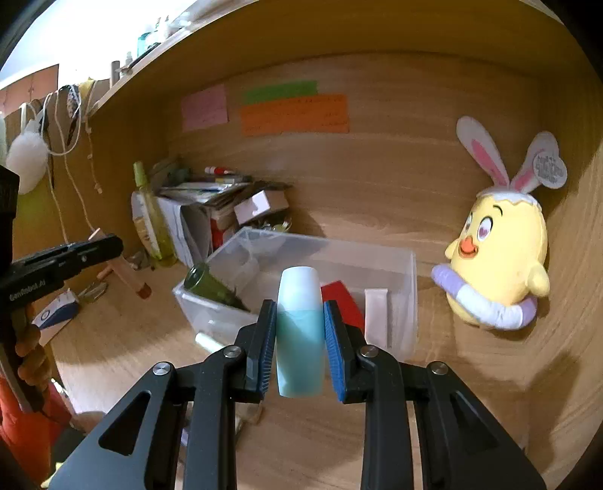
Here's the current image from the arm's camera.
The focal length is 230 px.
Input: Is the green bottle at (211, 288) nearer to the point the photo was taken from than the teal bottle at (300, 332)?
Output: nope
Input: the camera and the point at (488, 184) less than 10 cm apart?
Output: nope
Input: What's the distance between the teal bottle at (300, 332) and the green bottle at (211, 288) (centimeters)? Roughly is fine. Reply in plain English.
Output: Between the teal bottle at (300, 332) and the green bottle at (211, 288), the distance is 17 cm.
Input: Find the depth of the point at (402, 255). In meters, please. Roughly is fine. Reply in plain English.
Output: The distance from the camera to the point at (402, 255) is 0.28 m.
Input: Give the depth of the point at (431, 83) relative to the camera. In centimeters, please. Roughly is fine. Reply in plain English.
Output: The point at (431, 83) is at a depth of 22 cm.
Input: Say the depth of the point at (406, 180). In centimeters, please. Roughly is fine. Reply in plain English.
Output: Along the camera's viewing axis, the point at (406, 180) is 32 cm out.
